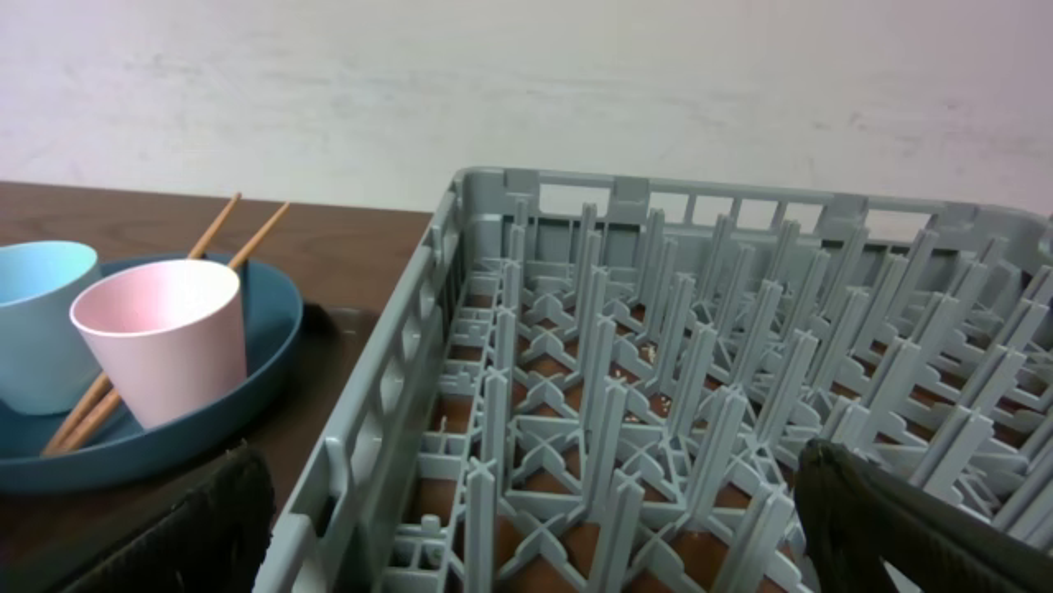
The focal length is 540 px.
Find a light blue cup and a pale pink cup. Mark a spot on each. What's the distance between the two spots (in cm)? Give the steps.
Light blue cup: pixel (50, 269), depth ≈ 31.3 cm
Pale pink cup: pixel (155, 315), depth ≈ 30.2 cm
Gap in the image plane ≈ 7.5 cm
Depth gap = 31.3 - 30.2 = 1.1 cm
Total distance = √(gap in the image plane² + depth gap²) = √(7.5² + 1.1²) = 7.6 cm
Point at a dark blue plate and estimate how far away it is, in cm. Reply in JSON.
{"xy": [125, 453], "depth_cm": 24.9}
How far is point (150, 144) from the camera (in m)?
0.595
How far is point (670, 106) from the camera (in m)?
0.546
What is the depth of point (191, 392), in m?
0.281
